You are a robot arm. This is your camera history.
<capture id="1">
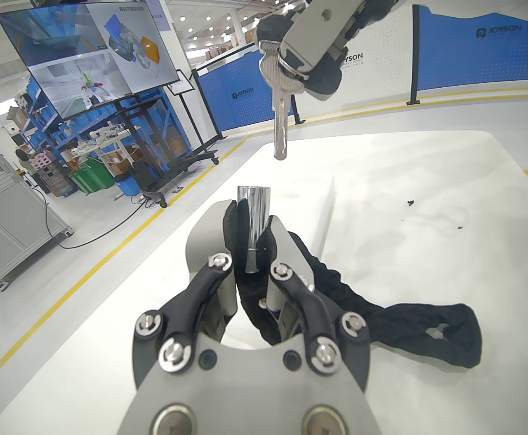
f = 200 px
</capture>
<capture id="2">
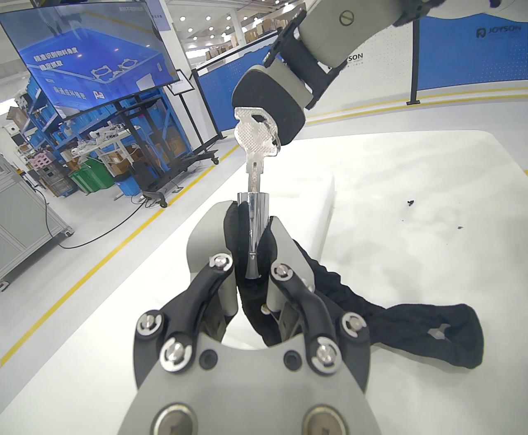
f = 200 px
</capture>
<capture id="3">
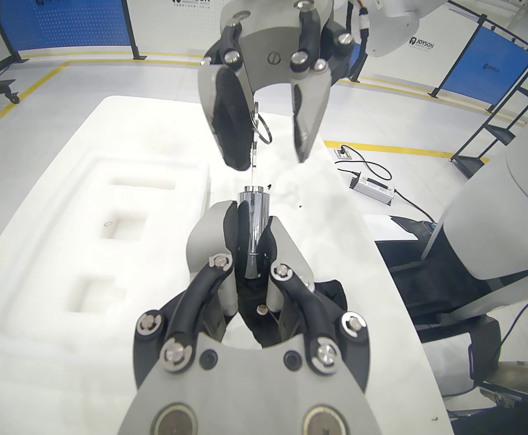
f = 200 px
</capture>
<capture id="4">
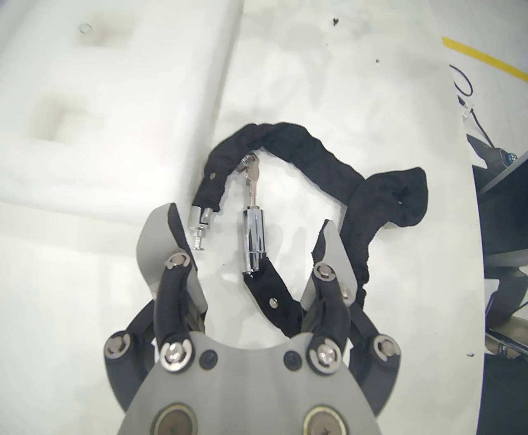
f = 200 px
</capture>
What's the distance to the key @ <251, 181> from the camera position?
17.0 cm
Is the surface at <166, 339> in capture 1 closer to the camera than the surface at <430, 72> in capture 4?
Yes
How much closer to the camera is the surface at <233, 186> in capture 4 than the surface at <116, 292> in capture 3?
4.8 cm
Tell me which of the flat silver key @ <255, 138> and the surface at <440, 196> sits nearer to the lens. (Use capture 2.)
The flat silver key @ <255, 138>
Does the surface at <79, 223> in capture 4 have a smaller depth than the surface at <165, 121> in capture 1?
Yes
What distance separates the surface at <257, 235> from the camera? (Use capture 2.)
11.6 cm
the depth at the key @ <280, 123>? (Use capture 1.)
11.0 cm
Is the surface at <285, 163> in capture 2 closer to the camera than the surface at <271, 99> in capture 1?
Yes
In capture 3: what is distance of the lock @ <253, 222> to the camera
11.0 cm
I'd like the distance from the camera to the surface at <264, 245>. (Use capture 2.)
11.6 cm
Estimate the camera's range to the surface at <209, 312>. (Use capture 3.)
7.8 cm
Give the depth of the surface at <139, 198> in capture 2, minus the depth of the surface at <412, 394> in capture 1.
237.9 cm
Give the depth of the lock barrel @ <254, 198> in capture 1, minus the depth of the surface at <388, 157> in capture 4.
-9.2 cm
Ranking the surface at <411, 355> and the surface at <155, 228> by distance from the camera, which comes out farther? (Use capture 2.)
The surface at <155, 228>
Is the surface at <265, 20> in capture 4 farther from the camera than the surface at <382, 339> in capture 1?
Yes
